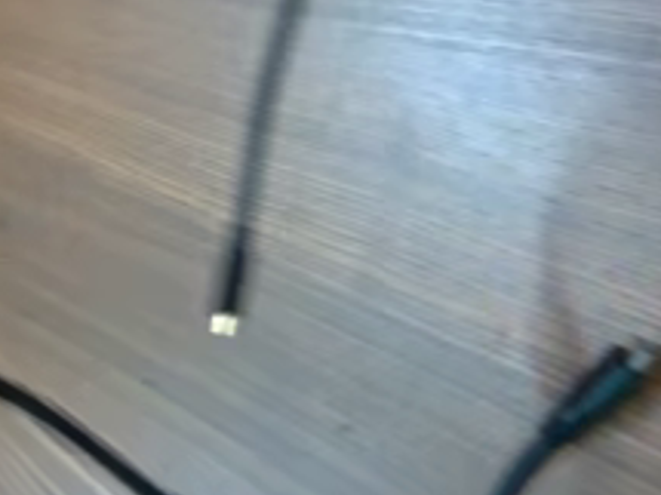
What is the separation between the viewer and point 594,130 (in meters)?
0.36

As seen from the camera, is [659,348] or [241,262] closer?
[659,348]

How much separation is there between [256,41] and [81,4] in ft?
0.44

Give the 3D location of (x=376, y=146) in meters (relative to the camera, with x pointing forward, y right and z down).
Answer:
(0.410, 0.016, -0.040)

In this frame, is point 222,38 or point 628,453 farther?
point 222,38

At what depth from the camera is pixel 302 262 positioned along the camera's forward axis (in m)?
0.43

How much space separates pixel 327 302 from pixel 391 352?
0.116 ft

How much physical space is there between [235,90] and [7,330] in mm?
201

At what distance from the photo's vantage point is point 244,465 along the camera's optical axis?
434 mm

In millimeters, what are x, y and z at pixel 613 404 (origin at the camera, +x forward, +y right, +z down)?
(346, 85, 49)

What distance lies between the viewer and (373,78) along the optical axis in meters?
0.41

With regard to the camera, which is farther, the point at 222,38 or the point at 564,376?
the point at 222,38

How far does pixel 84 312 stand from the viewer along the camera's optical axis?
0.51 metres

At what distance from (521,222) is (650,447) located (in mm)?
83

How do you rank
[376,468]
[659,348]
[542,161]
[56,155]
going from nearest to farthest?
[659,348]
[542,161]
[376,468]
[56,155]

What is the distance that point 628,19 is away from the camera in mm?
356

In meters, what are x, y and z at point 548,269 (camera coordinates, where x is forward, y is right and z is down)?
(0.364, 0.070, 0.007)

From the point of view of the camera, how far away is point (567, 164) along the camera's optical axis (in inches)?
14.34

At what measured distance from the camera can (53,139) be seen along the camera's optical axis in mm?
534

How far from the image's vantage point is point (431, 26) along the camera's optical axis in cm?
39.9

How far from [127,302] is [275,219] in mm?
99

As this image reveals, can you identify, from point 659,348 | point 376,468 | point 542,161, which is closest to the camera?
point 659,348

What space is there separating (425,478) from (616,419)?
0.07 metres
